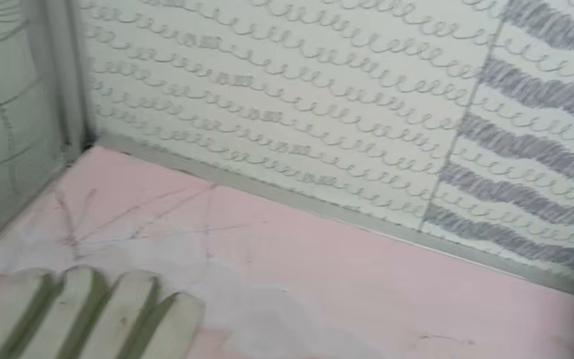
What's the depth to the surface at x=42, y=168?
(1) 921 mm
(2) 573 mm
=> 2
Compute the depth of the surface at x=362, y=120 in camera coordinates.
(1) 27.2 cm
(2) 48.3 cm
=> 2
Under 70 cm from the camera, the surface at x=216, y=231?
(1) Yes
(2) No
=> 1
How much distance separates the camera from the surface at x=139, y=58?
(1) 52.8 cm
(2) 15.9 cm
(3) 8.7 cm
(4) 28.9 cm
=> 1
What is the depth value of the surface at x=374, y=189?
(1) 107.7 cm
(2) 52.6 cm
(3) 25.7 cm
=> 2
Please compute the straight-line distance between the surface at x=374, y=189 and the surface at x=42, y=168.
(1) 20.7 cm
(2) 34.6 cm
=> 2
